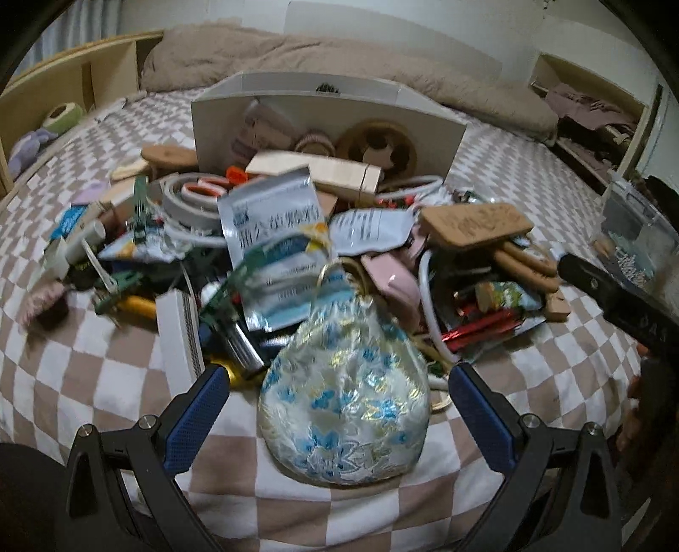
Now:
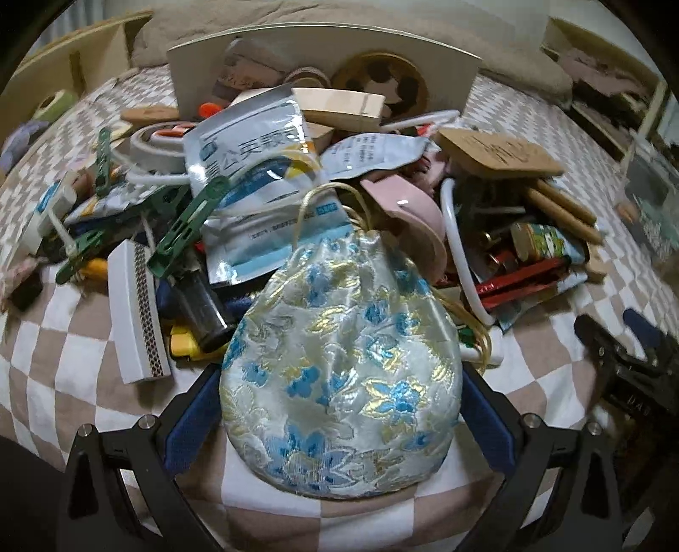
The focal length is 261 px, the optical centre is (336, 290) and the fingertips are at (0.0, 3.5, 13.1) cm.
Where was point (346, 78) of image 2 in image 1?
[348, 144]
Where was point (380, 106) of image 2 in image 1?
[377, 180]
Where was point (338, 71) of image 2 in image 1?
[341, 138]
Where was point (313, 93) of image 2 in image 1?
[321, 163]
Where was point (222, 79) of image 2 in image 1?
[241, 137]
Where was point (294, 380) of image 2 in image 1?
[316, 398]
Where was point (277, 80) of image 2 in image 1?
[289, 145]
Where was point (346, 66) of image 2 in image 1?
[348, 133]
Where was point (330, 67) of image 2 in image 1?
[335, 133]
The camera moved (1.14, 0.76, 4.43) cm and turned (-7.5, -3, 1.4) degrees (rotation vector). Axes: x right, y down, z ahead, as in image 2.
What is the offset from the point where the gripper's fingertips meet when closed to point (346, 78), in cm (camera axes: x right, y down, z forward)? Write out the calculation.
In image 1: (348, 144)
Lens distortion: too large to triangulate
Estimated depth ≈ 17.5 cm
Right of the camera ≈ 0.9 cm
Down from the camera ≈ -18.8 cm
From the fingertips = (right, down, depth) − fingertips = (0.9, -18.8, 17.5) − (0.0, 3.5, 13.1) = (0.9, -22.3, 4.4) cm
Is that point where the fingertips would close? no
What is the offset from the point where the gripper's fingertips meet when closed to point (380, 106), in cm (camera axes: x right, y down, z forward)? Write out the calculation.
In image 1: (377, 180)
Lens distortion: too large to triangulate
Estimated depth ≈ 15.0 cm
Right of the camera ≈ 3.1 cm
Down from the camera ≈ -13.1 cm
From the fingertips = (right, down, depth) − fingertips = (3.1, -13.1, 15.0) − (0.0, 3.5, 13.1) = (3.1, -16.6, 1.9) cm
Is that point where the fingertips would close? no
